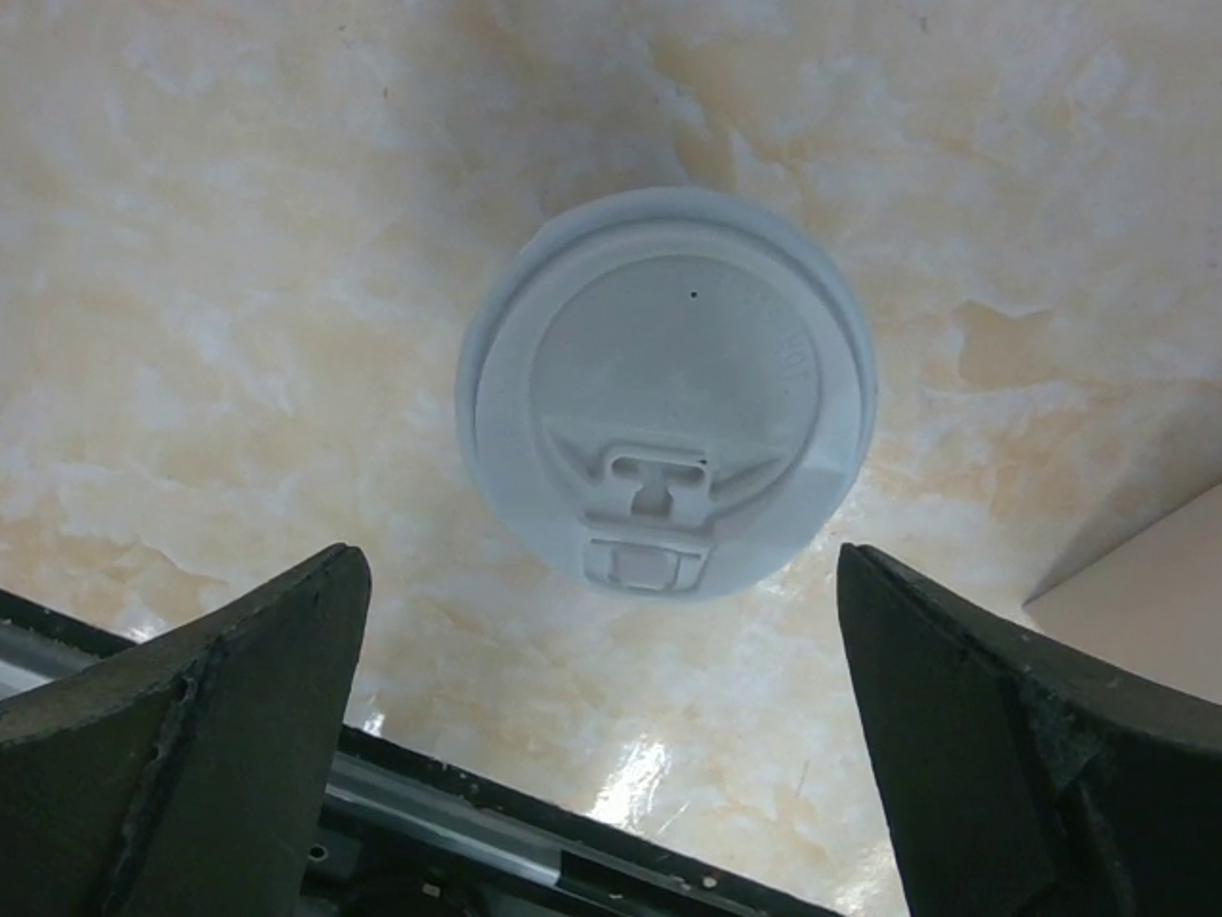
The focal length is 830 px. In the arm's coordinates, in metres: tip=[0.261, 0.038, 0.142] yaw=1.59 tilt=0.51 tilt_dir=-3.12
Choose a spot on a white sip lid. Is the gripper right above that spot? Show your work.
White sip lid: pixel (667, 373)
Spot straight below the gripper: (599, 510)
Gap right in the image: about 0.013 m
Gap up in the image: about 0.029 m
Image right, in the arm's axes = (cos(yaw), sin(yaw)) = (cos(1.59), sin(1.59)) = (-0.019, 1.000)
Image up, in the arm's axes = (-sin(yaw), cos(yaw)) = (-1.000, -0.019)
Move = gap right * image right + gap up * image up = 0.013 * (-0.019, 1.000) + 0.029 * (-1.000, -0.019) = (-0.029, 0.012) m
Goal = tip + move = (0.261, 0.038) + (-0.029, 0.012) = (0.232, 0.050) m
Distance to move = sqrt((-0.029)^2 + 0.012^2) = 0.031 m
Lined up (within 0.02 m)? 0.031 >= 0.02, so no
